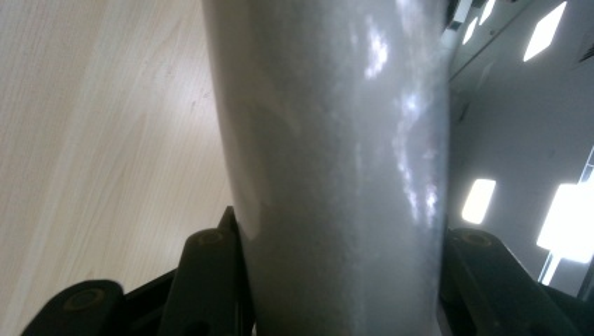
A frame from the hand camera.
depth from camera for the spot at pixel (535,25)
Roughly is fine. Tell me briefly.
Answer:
Approximately 2.5 m.
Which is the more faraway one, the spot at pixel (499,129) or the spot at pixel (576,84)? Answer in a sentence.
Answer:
The more distant is the spot at pixel (499,129).
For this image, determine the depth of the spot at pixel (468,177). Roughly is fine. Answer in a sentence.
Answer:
That's 2.6 m.
